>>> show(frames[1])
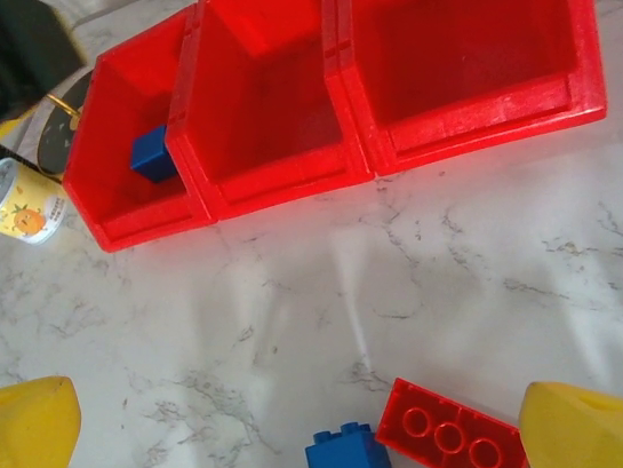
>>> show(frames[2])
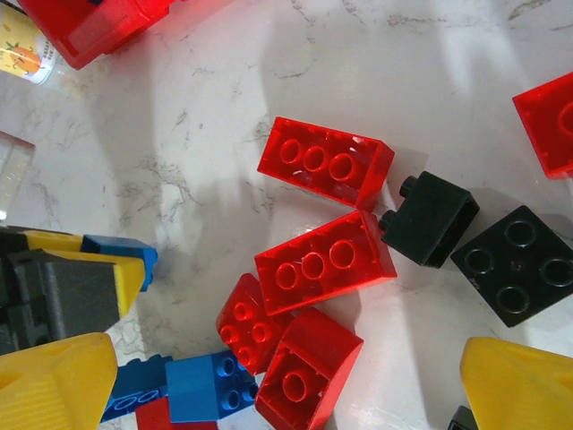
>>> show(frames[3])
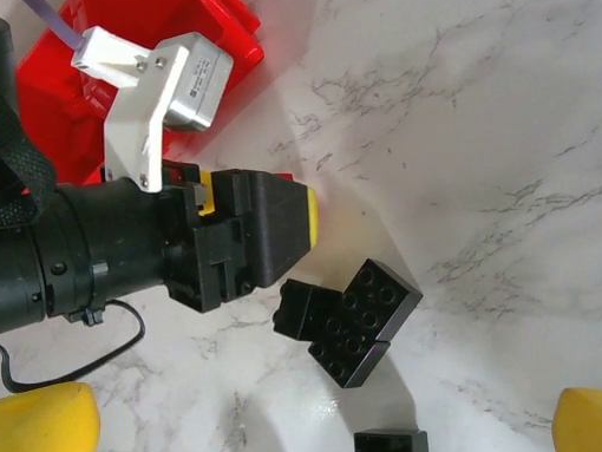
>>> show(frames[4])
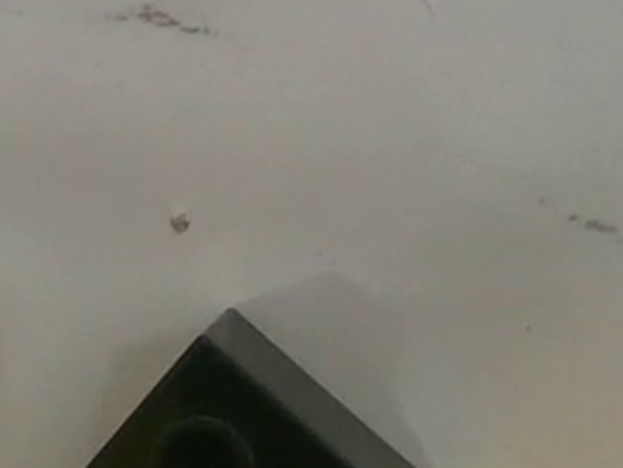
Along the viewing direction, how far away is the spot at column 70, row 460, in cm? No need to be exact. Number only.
11
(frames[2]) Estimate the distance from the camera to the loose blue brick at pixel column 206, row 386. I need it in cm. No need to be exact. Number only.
18
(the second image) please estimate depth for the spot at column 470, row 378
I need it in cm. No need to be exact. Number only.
9
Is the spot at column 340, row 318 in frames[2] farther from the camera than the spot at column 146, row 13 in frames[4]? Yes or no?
yes
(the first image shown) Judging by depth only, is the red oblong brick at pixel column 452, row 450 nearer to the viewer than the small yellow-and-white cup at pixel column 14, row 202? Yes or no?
yes
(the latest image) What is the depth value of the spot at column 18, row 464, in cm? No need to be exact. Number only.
11
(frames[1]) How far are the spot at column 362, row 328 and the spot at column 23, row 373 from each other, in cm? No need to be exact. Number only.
34
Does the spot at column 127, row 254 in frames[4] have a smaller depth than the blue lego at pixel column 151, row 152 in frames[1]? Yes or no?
yes
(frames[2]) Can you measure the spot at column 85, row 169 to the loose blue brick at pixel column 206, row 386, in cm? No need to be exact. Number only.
28
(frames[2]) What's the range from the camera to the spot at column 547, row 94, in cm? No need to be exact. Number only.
12
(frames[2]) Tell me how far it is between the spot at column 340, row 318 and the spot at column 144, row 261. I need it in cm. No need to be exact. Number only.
14
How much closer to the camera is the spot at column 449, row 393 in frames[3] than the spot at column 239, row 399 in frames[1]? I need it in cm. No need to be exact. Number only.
6
